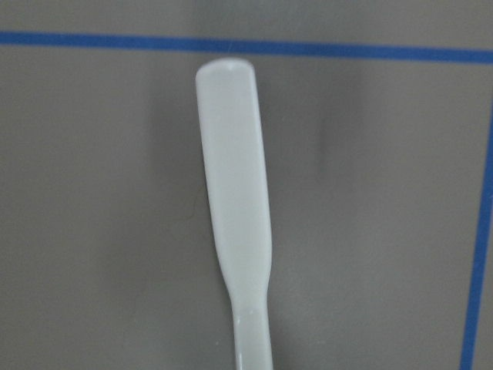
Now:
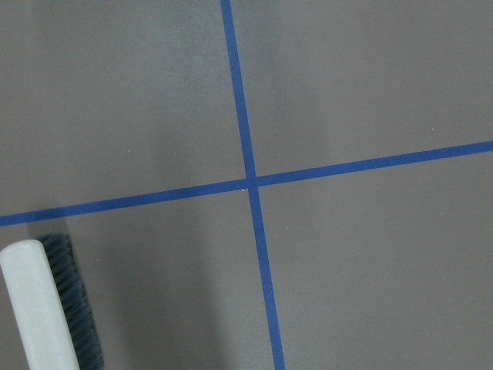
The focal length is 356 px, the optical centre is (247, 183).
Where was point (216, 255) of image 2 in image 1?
[440, 140]
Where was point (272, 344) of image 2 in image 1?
[477, 261]
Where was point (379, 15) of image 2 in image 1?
out of view
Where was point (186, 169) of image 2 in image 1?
[431, 18]
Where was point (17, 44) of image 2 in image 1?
out of view
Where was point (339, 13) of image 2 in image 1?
out of view
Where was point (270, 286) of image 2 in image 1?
out of view
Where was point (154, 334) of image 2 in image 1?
[337, 219]
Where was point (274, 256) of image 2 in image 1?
out of view
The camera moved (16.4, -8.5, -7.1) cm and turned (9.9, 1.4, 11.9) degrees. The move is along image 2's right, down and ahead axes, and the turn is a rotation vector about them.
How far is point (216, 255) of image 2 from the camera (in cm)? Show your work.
In image 1: (440, 140)
Lens distortion: small
With the camera's turn undone = (440, 140) rotated by (-9.9, -1.4, -11.9) degrees = (420, 165)
Parallax in x = 420 - 216 = 204 px
Pixels from centre = 420 - 247 = 173 px
Depth = (focal length * move right - pixels from centre * move ahead) / parallax = (356 * 16.4 - 173 * (-7.1)) / 204 = (5838.4 - (-1228.3)) / 204 = 7066.7 / 204 = 34.6 cm
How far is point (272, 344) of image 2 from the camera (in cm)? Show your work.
In image 1: (477, 261)
Lens distortion: small
With the camera's turn undone = (477, 261) rotated by (-9.9, -1.4, -11.9) degrees = (492, 275)
Parallax in x = 492 - 272 = 220 px
Pixels from centre = 492 - 247 = 245 px
Depth = (focal length * move right - pixels from centre * move ahead) / parallax = (356 * 16.4 - 245 * (-7.1)) / 220 = (5838.4 - (-1739.5)) / 220 = 7577.9 / 220 = 34.4 cm
